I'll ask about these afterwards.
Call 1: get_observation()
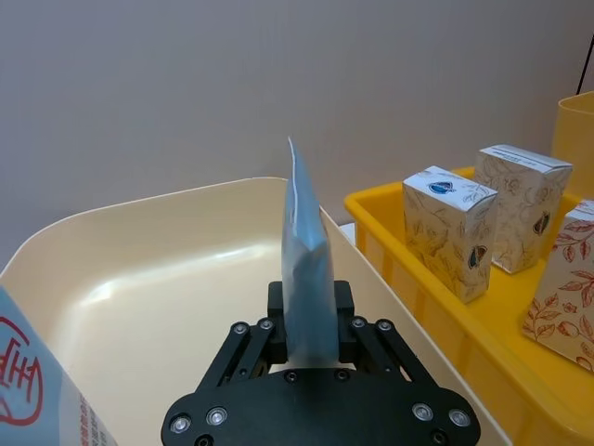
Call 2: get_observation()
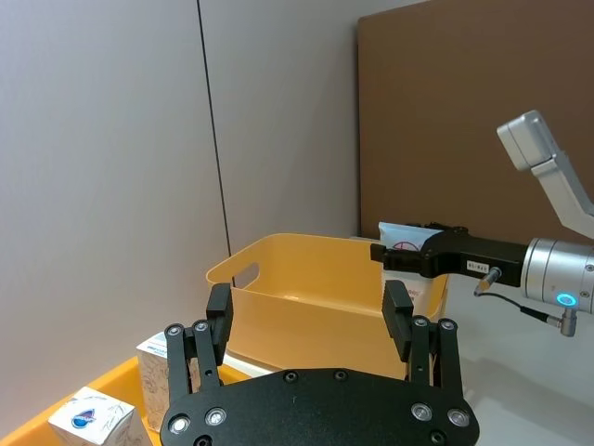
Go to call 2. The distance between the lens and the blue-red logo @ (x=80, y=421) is 27.3 cm.
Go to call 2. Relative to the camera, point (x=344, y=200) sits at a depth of 89.0 cm.
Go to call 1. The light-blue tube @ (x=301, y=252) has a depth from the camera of 13.5 cm.
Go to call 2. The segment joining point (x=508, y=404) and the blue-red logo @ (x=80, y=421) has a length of 42.7 cm.
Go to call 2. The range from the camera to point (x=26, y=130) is 34.4 cm.
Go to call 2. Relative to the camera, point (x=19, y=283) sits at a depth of 35.5 cm.
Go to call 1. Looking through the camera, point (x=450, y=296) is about 21.7 cm away.
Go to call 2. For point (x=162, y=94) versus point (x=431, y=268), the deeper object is point (x=162, y=94).
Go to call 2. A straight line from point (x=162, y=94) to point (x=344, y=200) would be 52.9 cm long.
